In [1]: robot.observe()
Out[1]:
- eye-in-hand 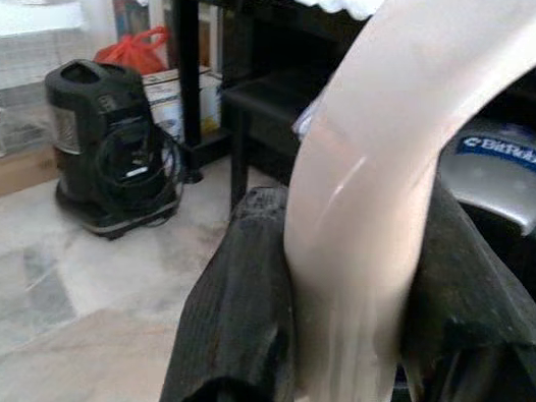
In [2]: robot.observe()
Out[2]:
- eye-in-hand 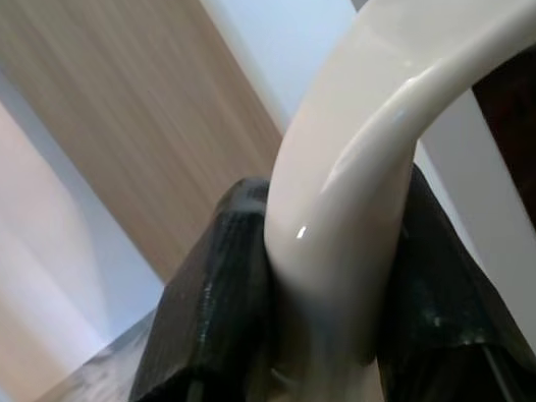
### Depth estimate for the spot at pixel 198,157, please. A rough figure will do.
926 mm.

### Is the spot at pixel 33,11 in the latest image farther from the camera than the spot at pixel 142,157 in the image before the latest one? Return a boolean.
False

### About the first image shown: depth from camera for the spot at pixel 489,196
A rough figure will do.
591 mm.

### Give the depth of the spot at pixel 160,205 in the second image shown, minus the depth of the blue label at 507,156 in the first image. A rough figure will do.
255 mm.

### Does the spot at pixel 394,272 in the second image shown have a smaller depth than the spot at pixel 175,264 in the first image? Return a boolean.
True

